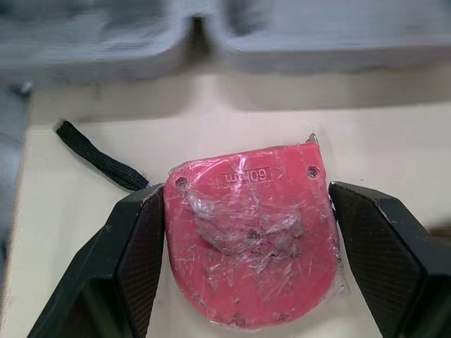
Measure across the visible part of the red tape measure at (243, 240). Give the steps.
Real size ≈ 5.5 cm
Edge pixels: (169, 254), (335, 224)
Size in the image = √((335 - 169)² + (254 - 224)²) = 169 px
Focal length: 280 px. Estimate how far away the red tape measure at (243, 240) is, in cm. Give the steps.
Distance from the camera = focal length × real size / size in the image = 280 × 5.5 / 169 = 9.1 cm
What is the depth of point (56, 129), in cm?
11.0
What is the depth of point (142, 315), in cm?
7.2
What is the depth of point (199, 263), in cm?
8.6
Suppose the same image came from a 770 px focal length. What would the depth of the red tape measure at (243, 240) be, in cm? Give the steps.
Distance from the camera = focal length × real size / size in the image = 770 × 5.5 / 169 = 25.1 cm
